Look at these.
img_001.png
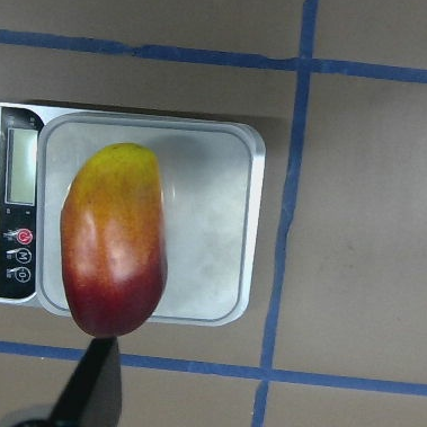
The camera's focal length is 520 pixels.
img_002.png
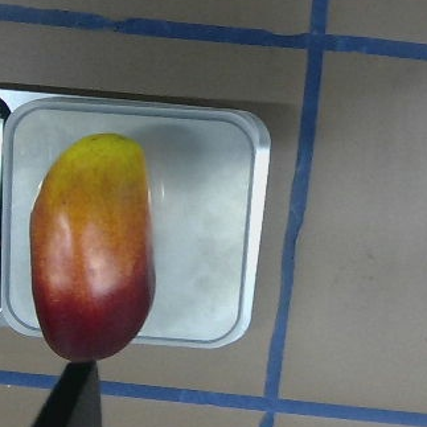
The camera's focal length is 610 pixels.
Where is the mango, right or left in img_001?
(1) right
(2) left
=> 2
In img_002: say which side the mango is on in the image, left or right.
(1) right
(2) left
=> 2
